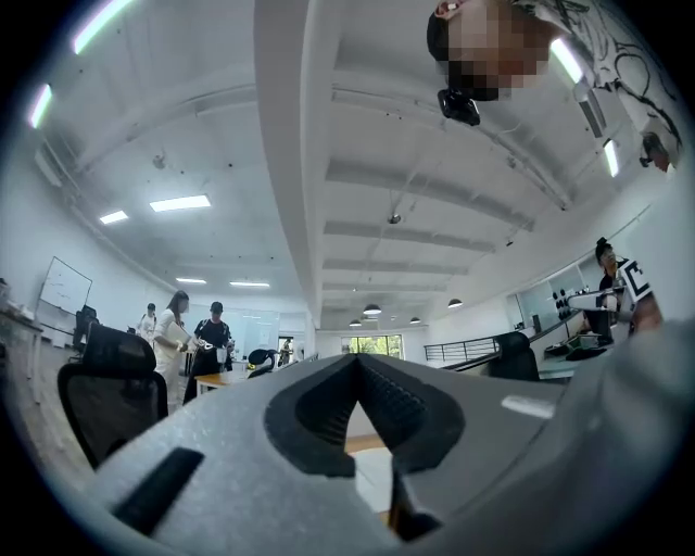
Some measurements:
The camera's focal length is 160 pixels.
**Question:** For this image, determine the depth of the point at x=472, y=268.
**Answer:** approximately 5.549 m

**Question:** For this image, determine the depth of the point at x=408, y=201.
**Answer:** approximately 2.915 m

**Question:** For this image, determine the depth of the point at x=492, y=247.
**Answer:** approximately 4.524 m

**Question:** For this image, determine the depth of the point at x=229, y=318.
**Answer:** approximately 4.591 m

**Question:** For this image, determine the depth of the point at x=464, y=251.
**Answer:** approximately 4.658 m

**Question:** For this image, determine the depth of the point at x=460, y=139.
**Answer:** approximately 1.565 m

